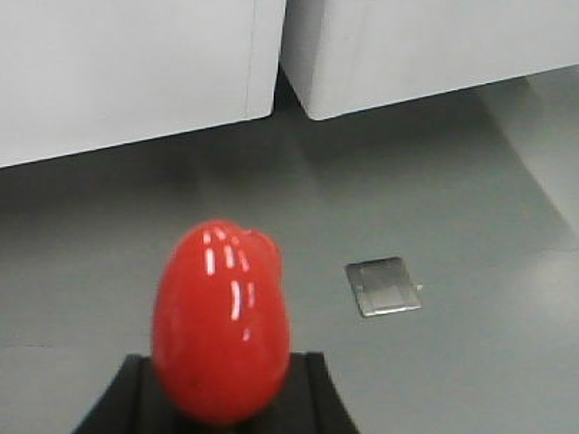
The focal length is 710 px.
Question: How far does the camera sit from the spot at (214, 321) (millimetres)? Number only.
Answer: 101

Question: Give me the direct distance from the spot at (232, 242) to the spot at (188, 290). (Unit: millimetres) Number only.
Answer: 11

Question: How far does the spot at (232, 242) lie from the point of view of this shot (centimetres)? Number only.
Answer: 10.9

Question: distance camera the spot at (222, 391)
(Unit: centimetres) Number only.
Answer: 9.9

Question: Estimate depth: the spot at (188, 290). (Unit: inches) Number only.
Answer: 4.1

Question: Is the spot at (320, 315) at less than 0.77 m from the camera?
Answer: no

